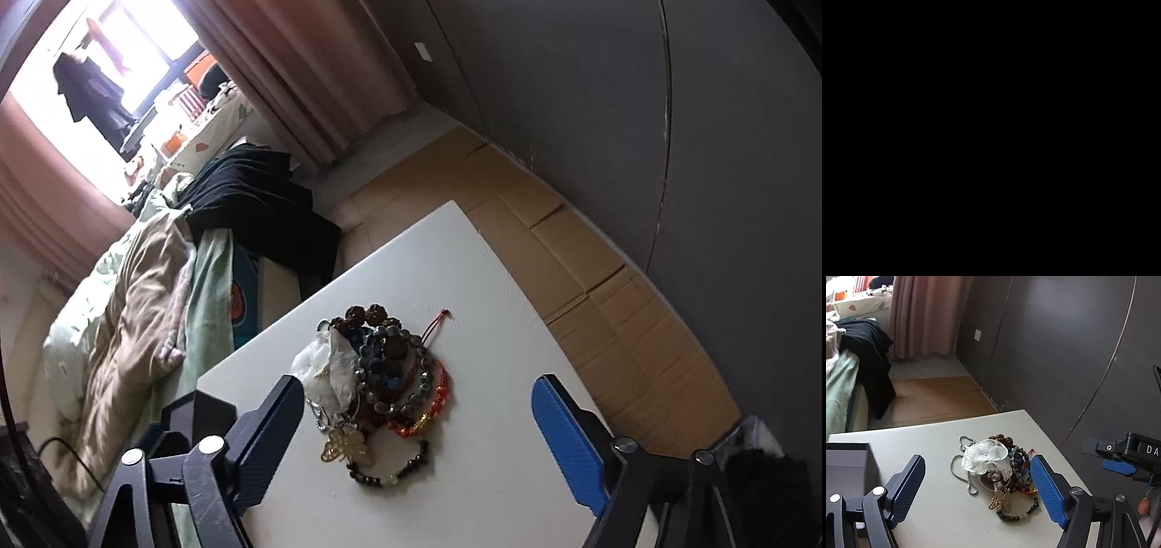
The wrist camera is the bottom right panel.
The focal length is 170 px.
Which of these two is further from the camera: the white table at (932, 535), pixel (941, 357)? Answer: Pixel (941, 357)
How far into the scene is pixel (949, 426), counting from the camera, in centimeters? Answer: Around 30.8 centimeters
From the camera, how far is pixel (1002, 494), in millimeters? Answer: Around 213 millimeters
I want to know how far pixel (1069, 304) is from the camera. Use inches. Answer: Around 21.9 inches
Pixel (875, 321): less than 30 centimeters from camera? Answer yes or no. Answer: No
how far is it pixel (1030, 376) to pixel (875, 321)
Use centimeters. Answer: Around 108.0 centimeters
